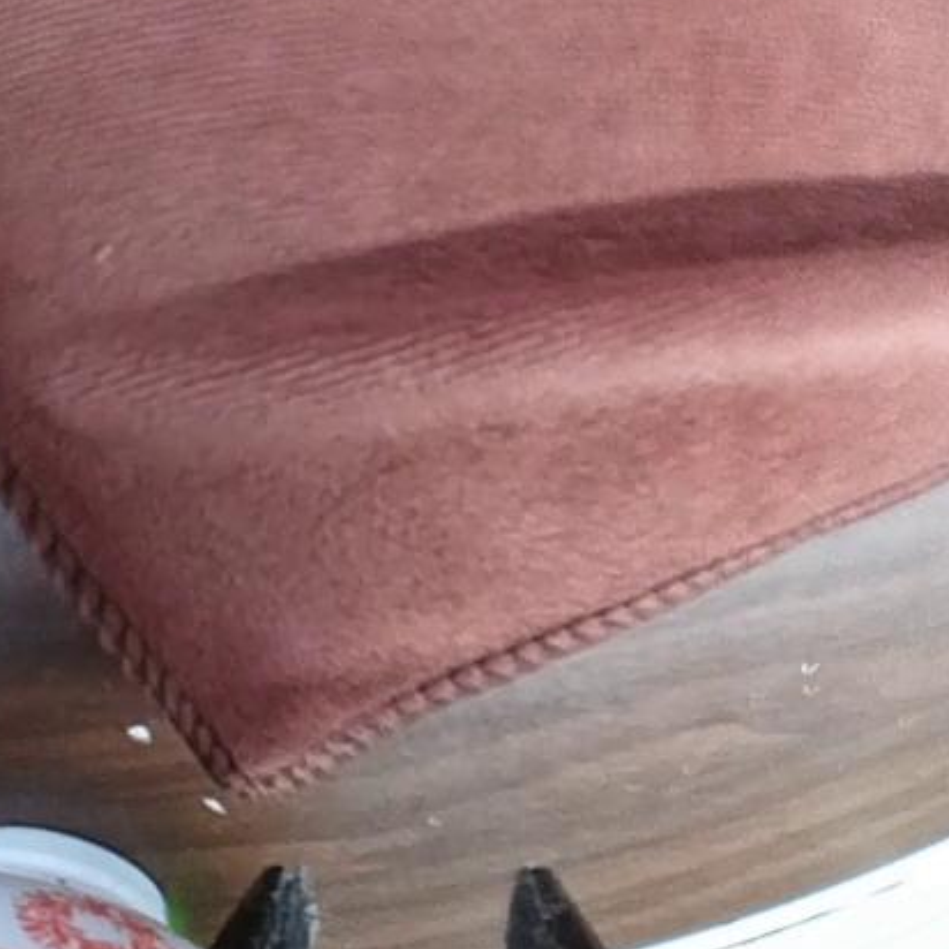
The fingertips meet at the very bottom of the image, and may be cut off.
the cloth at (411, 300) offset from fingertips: 0.0 cm to the right; 7.1 cm up; 2.9 cm forward
